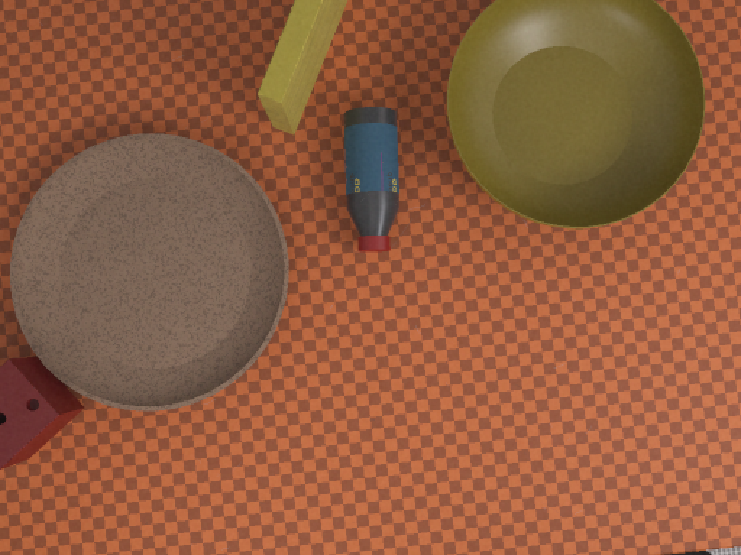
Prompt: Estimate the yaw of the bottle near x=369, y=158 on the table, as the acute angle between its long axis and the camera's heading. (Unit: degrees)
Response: 2

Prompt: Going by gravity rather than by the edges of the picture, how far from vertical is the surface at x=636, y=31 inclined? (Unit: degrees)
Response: 47

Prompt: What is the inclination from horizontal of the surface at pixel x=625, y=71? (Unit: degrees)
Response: 24

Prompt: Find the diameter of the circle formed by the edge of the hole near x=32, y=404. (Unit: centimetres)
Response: 1.1

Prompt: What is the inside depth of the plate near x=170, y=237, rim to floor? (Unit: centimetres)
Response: 2.3

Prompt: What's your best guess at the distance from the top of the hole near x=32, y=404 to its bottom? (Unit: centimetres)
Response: 0.8

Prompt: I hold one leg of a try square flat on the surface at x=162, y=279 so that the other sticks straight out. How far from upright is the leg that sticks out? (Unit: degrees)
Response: 0

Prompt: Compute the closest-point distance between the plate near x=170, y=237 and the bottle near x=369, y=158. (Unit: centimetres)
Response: 6.3

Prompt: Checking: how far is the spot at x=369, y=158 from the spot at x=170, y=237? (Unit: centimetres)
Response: 21.0

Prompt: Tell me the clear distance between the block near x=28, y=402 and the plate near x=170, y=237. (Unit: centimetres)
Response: 0.6

